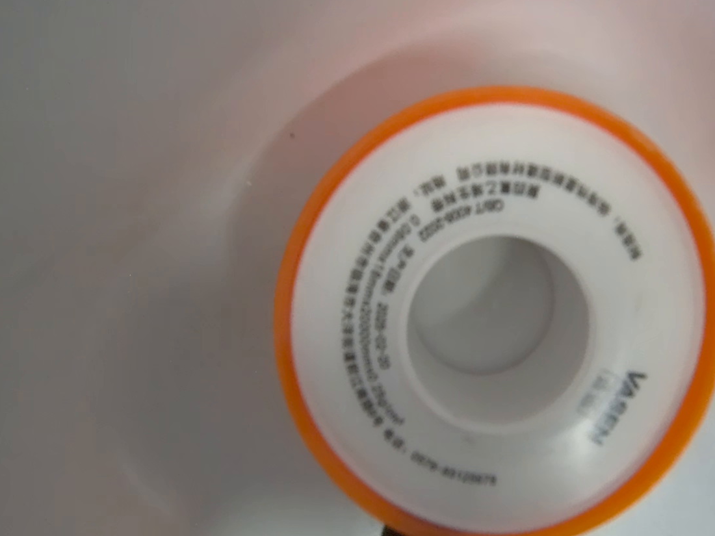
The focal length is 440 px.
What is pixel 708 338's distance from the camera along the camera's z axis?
2.41 inches

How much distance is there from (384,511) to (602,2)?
86mm

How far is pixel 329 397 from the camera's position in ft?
0.240

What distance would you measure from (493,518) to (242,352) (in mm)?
62

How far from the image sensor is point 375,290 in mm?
70

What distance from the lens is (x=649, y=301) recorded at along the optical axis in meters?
0.063

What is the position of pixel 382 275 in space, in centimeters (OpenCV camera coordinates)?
(0.4, 0.1, 6.9)

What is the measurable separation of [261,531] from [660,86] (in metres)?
0.124

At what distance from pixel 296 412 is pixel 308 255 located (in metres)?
0.025

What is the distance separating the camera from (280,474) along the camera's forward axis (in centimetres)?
10.9

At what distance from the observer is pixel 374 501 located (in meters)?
0.075

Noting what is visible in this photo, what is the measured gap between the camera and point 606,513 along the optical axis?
0.067 m

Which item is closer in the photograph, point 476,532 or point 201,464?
point 476,532

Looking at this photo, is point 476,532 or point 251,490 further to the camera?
point 251,490

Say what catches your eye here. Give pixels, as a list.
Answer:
- storage box (28, 162)

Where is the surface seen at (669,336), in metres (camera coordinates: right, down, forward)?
(0.050, 0.011, 0.063)

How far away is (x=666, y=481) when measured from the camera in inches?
3.53

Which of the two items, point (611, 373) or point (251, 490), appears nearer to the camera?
point (611, 373)
